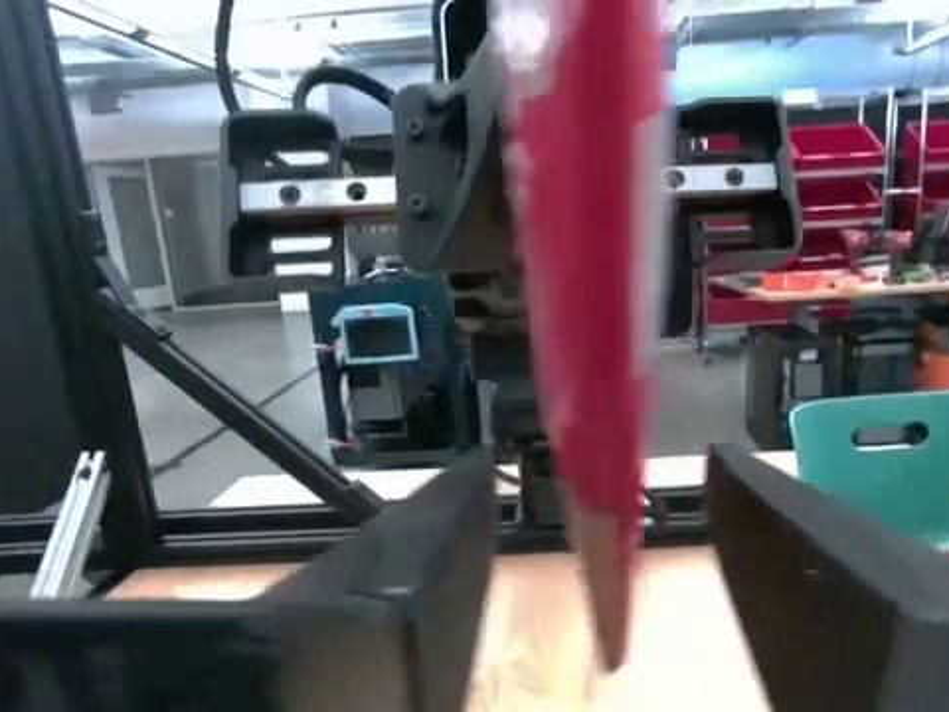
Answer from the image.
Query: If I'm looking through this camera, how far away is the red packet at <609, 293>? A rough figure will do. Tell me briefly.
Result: Somewhere near 4 inches.
